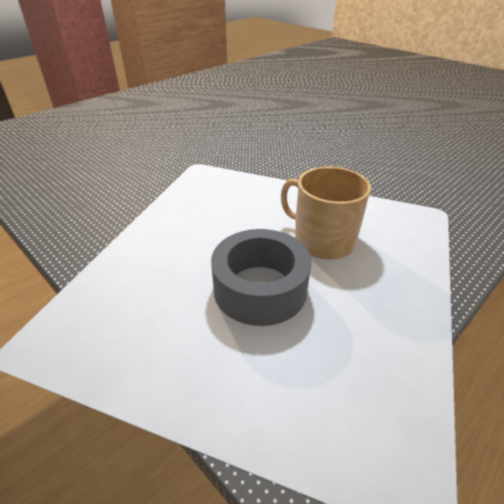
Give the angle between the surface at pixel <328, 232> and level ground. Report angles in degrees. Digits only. 89
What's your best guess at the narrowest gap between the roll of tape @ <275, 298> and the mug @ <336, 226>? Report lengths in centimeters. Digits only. 3.2
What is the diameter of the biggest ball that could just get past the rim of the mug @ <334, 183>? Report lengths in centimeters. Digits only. 8.2
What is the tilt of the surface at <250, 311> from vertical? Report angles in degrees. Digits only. 0
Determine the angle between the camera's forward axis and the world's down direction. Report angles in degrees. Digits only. 50
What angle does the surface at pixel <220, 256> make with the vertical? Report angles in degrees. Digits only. 90
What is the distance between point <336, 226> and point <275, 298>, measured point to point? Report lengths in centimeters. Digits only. 13.1
